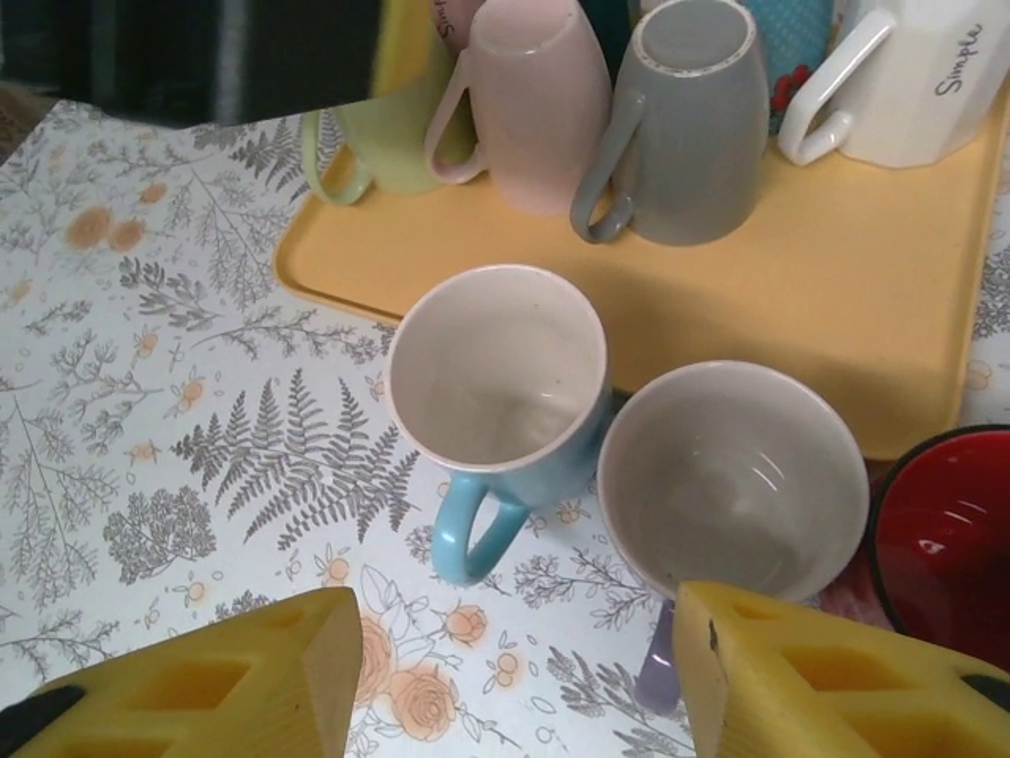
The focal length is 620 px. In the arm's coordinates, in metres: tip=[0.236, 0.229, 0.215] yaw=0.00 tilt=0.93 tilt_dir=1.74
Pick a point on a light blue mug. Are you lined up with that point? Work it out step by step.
Light blue mug: at (496, 371)
Spot straight below the gripper: (618, 663)
Gap right in the image: about -0.040 m
Gap up in the image: about 0.121 m
Image right, in the arm's axes = (cos(yaw), sin(yaw)) = (cos(0.00), sin(0.00)) = (1.000, 0.000)
Image up, in the arm's axes = (-sin(yaw), cos(yaw)) = (0.000, 1.000)
Move = gap right * image right + gap up * image up = -0.040 * (1.000, 0.000) + 0.121 * (0.000, 1.000) = (-0.040, 0.121) m
Target = tip + move = (0.236, 0.229) + (-0.040, 0.121) = (0.196, 0.350) m
Length of the move = sqrt((-0.040)^2 + 0.121^2) = 0.127 m
Lined up (within 0.02 m)? 0.127 >= 0.02, so no
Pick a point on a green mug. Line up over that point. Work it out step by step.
Green mug: at (384, 127)
Spot straight below the gripper: (618, 663)
Gap right in the image: about -0.100 m
Gap up in the image: about 0.277 m
Image right, in the arm's axes = (cos(yaw), sin(yaw)) = (cos(0.00), sin(0.00)) = (1.000, 0.000)
Image up, in the arm's axes = (-sin(yaw), cos(yaw)) = (0.000, 1.000)
Move = gap right * image right + gap up * image up = -0.100 * (1.000, 0.000) + 0.277 * (0.000, 1.000) = (-0.100, 0.277) m
Target = tip + move = (0.236, 0.229) + (-0.100, 0.277) = (0.136, 0.506) m
Length of the move = sqrt((-0.100)^2 + 0.277^2) = 0.294 m
Lined up to begin with (within 0.02 m)? 0.294 >= 0.02, so no
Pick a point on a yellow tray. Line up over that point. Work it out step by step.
Yellow tray: at (843, 288)
Spot straight below the gripper: (618, 663)
Gap right in the image: about 0.131 m
Gap up in the image: about 0.169 m
Image right, in the arm's axes = (cos(yaw), sin(yaw)) = (cos(0.00), sin(0.00)) = (1.000, 0.000)
Image up, in the arm's axes = (-sin(yaw), cos(yaw)) = (0.000, 1.000)
Move = gap right * image right + gap up * image up = 0.131 * (1.000, 0.000) + 0.169 * (0.000, 1.000) = (0.131, 0.169) m
Target = tip + move = (0.236, 0.229) + (0.131, 0.169) = (0.367, 0.398) m
Length of the move = sqrt(0.131^2 + 0.169^2) = 0.214 m
Lined up to begin with (within 0.02 m)? 0.214 >= 0.02, so no
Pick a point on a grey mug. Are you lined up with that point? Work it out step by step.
Grey mug: at (682, 149)
Spot straight below the gripper: (618, 663)
Gap right in the image: about 0.056 m
Gap up in the image: about 0.208 m
Image right, in the arm's axes = (cos(yaw), sin(yaw)) = (cos(0.00), sin(0.00)) = (1.000, 0.000)
Image up, in the arm's axes = (-sin(yaw), cos(yaw)) = (0.000, 1.000)
Move = gap right * image right + gap up * image up = 0.056 * (1.000, 0.000) + 0.208 * (0.000, 1.000) = (0.056, 0.208) m
Target = tip + move = (0.236, 0.229) + (0.056, 0.208) = (0.292, 0.437) m
Length of the move = sqrt(0.056^2 + 0.208^2) = 0.215 m
Lined up (within 0.02 m)? 0.215 >= 0.02, so no
